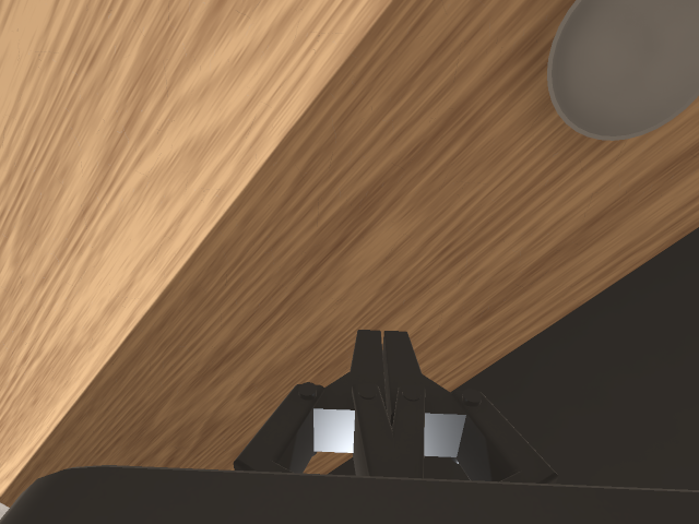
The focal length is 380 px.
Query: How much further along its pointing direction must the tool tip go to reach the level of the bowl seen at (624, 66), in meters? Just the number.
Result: 0.218
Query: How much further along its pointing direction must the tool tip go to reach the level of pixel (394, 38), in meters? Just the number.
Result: 0.234
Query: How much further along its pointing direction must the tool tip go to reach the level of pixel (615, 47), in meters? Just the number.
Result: 0.219
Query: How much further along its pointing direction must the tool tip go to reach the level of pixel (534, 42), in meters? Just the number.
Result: 0.227
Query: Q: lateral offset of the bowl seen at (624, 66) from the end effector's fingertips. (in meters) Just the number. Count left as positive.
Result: -0.186
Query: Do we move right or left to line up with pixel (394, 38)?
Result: right
